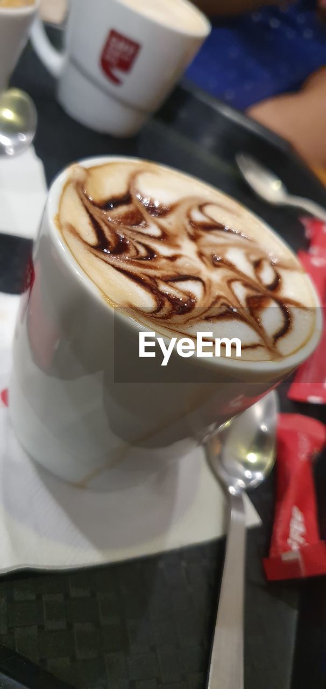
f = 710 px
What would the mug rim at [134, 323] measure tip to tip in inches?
3.4 inches
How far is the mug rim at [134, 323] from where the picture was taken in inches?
7.5 inches
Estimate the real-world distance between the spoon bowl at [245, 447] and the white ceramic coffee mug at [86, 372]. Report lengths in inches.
4.3 inches
